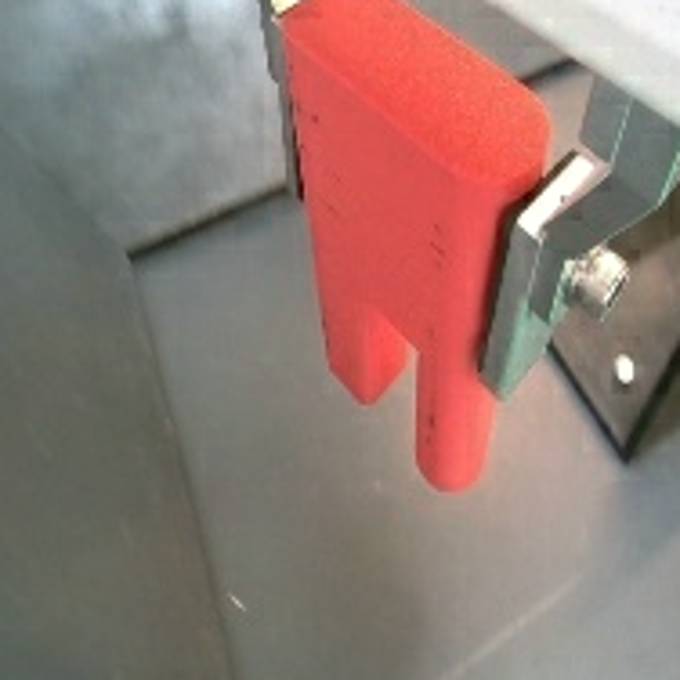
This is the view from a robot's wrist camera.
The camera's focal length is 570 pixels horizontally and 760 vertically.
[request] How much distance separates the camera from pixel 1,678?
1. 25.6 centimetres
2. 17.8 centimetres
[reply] 2. 17.8 centimetres
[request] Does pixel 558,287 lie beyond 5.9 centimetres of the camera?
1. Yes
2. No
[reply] 1. Yes
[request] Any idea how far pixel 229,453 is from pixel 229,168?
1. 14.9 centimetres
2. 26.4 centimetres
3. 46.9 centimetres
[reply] 1. 14.9 centimetres
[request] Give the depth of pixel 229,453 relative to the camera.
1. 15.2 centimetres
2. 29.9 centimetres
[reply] 2. 29.9 centimetres
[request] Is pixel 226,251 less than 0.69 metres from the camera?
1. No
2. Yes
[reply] 2. Yes
